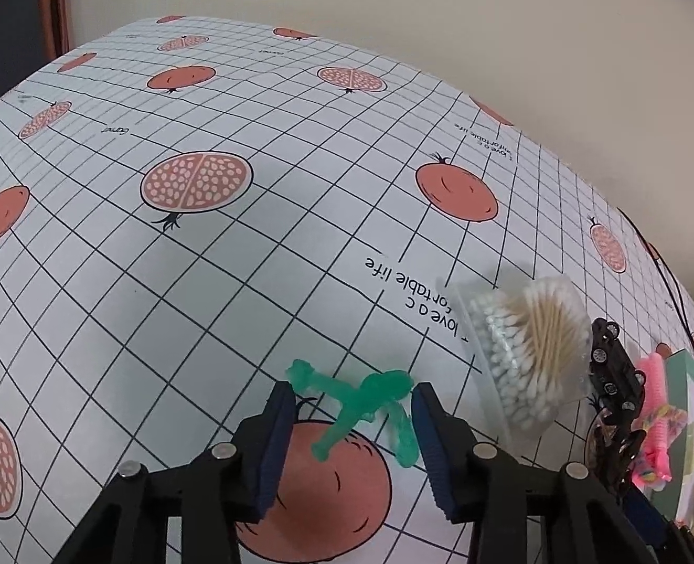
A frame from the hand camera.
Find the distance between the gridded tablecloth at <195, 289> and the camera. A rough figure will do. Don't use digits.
one hundred forty-two millimetres
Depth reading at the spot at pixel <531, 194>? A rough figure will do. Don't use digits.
two hundred fifty-six millimetres
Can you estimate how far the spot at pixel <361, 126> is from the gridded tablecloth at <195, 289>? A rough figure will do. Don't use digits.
one hundred eighty-five millimetres
